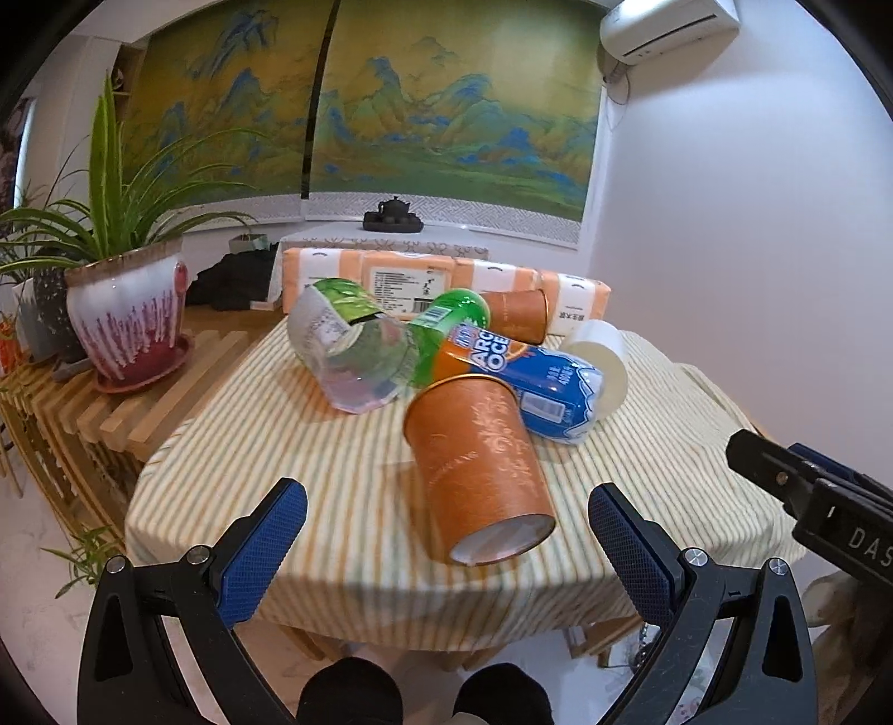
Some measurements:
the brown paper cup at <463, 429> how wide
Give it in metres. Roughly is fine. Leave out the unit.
0.06
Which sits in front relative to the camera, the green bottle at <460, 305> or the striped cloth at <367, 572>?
striped cloth
